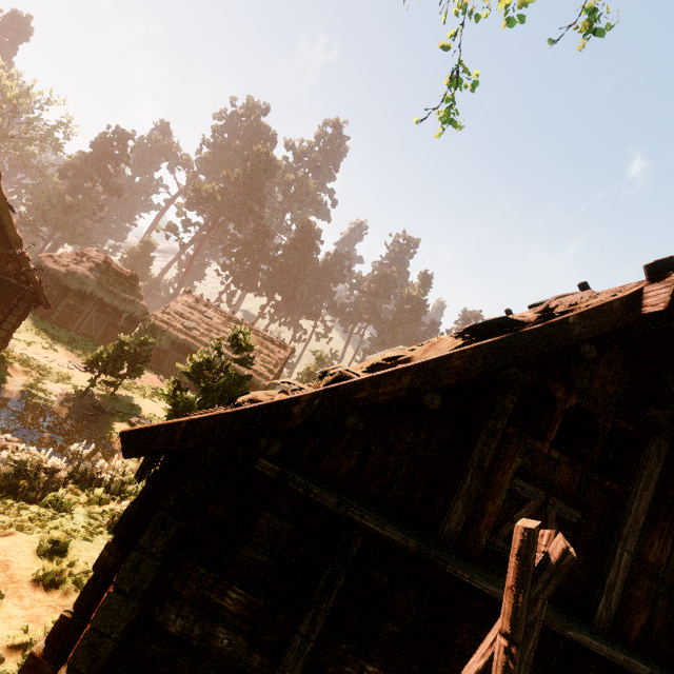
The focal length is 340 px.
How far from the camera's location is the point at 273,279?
2450 inches

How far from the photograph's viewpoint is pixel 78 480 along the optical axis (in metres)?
10.0

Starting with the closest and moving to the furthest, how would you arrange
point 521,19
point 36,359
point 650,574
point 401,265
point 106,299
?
point 650,574 → point 521,19 → point 36,359 → point 106,299 → point 401,265

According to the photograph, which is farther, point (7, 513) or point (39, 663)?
point (7, 513)

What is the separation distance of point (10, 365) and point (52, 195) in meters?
50.2

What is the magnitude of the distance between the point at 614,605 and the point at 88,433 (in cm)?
1789

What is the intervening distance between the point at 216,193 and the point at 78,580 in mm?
55713

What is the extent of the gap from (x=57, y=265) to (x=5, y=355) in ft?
42.1

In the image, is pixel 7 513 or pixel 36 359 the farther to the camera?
pixel 36 359

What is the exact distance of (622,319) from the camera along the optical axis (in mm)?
4094

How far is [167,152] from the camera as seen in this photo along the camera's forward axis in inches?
2891

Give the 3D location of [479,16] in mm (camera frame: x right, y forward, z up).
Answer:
(2180, 5148, 4899)

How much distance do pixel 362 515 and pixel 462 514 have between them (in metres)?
1.31

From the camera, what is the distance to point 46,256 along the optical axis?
2859cm

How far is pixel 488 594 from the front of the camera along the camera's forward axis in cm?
352

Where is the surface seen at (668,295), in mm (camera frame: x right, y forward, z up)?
(3770, 3836, 473)

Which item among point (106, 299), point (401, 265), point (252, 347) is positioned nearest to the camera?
point (252, 347)

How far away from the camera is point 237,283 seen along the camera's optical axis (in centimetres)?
5634

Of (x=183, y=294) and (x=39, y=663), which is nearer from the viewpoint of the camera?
(x=39, y=663)

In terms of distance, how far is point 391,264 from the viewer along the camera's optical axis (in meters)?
78.0

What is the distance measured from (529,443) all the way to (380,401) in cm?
214

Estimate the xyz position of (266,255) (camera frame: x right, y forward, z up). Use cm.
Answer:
(-1242, 5975, 1447)

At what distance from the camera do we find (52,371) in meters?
17.8
